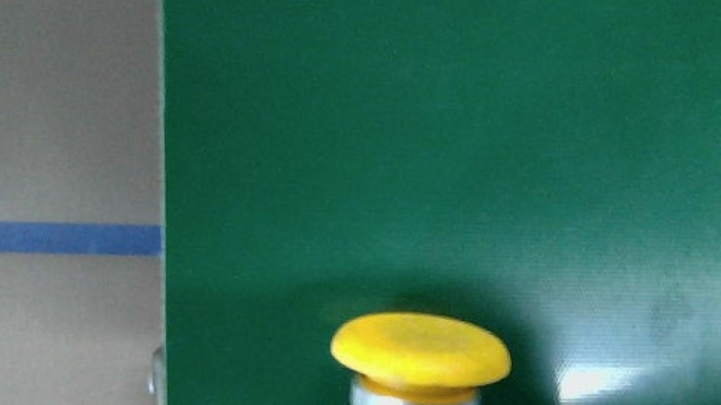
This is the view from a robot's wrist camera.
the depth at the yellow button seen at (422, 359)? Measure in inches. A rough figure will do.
6 inches
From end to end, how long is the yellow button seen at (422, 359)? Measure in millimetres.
41 millimetres
